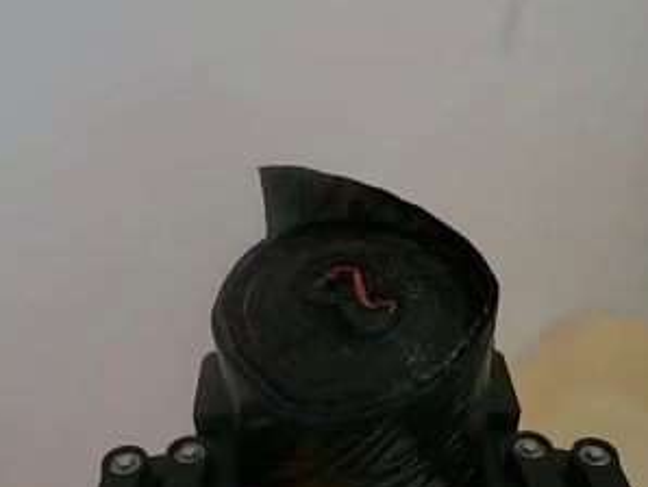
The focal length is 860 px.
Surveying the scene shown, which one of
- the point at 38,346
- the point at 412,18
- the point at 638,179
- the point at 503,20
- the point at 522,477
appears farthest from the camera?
the point at 638,179

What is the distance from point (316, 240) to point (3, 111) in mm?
195

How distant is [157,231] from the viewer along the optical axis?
15.32 inches

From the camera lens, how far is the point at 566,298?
26.22 inches

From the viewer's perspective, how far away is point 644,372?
68.6 cm

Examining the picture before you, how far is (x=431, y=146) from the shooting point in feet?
1.63

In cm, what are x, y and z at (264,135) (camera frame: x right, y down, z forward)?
(-2.8, -5.0, 41.2)

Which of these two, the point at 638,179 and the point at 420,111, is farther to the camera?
the point at 638,179

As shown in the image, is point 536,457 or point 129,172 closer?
point 536,457

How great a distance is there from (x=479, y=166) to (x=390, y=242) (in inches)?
14.80

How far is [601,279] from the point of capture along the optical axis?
27.34 inches

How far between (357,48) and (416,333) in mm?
297

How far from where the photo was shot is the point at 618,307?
0.73m

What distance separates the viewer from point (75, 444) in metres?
0.39

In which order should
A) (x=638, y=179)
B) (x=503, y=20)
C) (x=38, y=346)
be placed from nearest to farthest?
(x=38, y=346) → (x=503, y=20) → (x=638, y=179)

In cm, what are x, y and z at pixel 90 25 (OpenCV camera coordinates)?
(-8.9, -8.3, 33.4)

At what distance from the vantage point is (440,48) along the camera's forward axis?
0.47 meters

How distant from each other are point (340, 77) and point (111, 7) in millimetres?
130

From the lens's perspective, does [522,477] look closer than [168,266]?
Yes

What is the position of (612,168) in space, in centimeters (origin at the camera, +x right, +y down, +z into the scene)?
(21.4, -5.5, 64.1)

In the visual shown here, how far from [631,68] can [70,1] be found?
424 millimetres

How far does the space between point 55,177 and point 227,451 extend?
21.5 cm

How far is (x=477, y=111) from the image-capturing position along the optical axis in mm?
514
